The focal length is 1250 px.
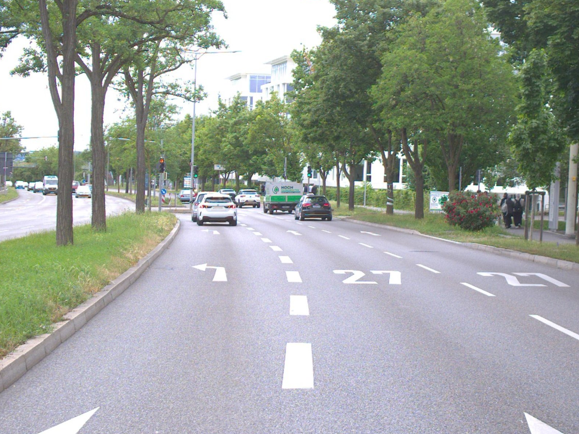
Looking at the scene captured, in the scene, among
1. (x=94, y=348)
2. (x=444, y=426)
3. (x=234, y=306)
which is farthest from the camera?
(x=234, y=306)

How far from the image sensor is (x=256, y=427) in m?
8.06

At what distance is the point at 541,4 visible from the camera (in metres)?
31.9

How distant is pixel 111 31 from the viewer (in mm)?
31146

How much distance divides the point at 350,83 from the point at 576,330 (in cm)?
4246

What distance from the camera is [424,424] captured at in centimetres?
825

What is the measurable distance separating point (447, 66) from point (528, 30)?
1716cm

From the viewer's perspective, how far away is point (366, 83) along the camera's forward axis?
56963 mm

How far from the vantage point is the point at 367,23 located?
5693cm

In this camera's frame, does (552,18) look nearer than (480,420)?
No

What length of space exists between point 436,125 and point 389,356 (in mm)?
38668

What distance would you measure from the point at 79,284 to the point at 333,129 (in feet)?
182

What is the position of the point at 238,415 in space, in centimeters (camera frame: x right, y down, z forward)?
(-34, 133, 844)

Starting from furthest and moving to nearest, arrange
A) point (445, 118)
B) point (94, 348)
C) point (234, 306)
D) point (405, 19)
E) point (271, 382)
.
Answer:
point (405, 19) → point (445, 118) → point (234, 306) → point (94, 348) → point (271, 382)

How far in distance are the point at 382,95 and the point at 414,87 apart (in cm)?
535

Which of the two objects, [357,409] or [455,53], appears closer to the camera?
[357,409]

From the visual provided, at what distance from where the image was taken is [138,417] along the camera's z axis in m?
8.45

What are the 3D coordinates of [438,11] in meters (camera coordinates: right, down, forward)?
(6.66, -9.16, 56.18)

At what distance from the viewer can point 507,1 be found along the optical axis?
3200 cm

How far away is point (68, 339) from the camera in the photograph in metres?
12.3

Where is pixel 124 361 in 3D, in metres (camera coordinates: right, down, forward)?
(-1.47, 1.28, 11.08)

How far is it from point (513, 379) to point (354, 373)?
4.30 ft

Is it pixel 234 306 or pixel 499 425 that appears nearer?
pixel 499 425
